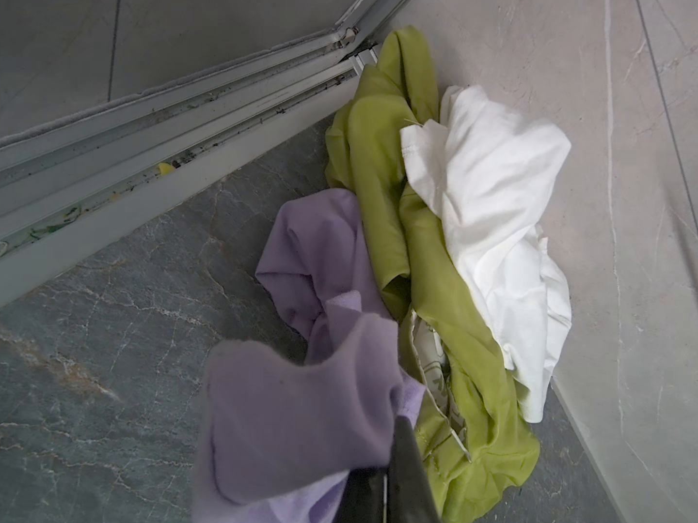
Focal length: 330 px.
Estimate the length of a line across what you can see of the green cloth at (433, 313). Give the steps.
Real size ≈ 41.1 cm
Edge pixels: (365, 68), (488, 510)
Size in the image = √((488 − 365)² + (510 − 68)²) = 459 px
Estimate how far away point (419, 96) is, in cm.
29.6
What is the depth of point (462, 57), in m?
0.375
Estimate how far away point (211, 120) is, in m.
0.264
